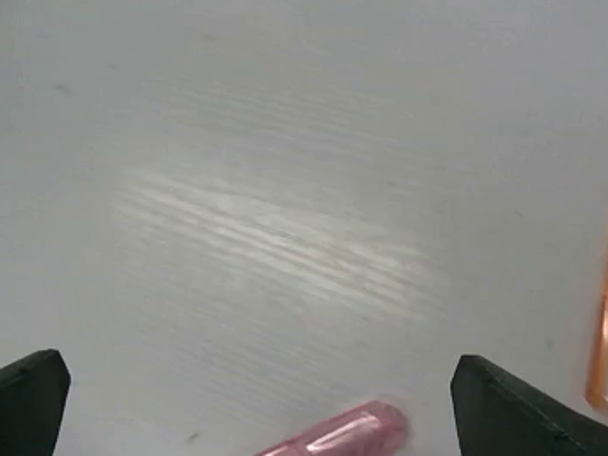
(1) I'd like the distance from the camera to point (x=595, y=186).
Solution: Roughly 0.263 m.
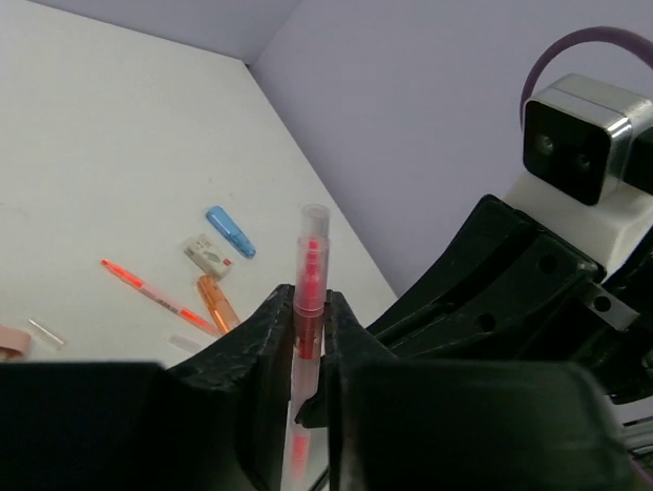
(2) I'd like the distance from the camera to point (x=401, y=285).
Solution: Roughly 0.834 m.
